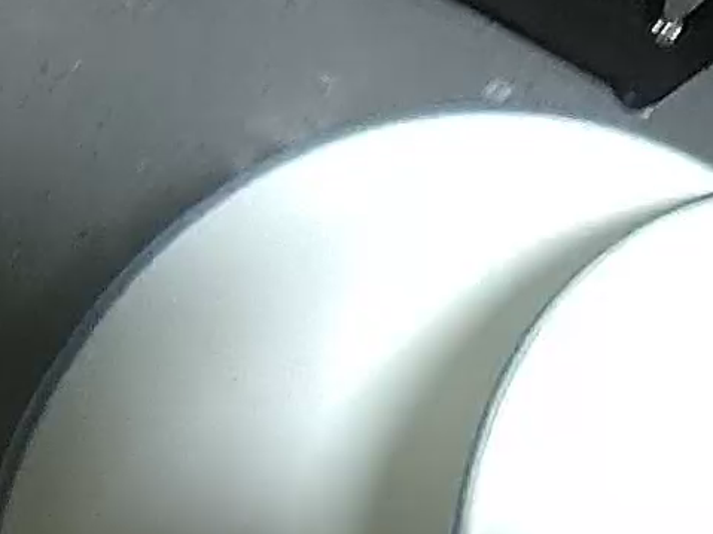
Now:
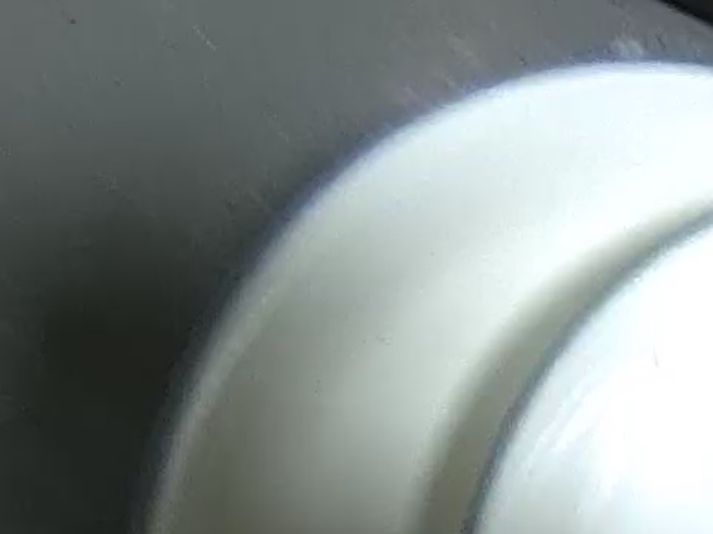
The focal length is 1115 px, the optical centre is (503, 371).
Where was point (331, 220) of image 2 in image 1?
[189, 263]
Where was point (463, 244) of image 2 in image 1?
[323, 294]
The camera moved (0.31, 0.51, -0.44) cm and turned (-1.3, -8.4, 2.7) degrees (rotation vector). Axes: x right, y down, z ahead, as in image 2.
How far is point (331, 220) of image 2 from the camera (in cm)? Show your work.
Match in image 1: (189, 263)
Lens distortion: too large to triangulate
Estimated depth ≈ 16.4 cm
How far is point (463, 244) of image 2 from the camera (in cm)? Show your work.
Match in image 1: (323, 294)
Lens distortion: small
Without the rotation = (323, 294) rotated by (1.3, 8.4, -2.7) degrees = (484, 274)
Parallax in y = 274 − 244 = 30 px
Pixels from centre = 274 − 371 = -97 px
Depth = (focal length × move down − pixels from centre × move ahead) / parallax = (1115 × 0.51 − (-97) × (-0.44)) / 30 = (568.65 − 42.68) / 30 = 525.97 / 30 = 17.5 cm
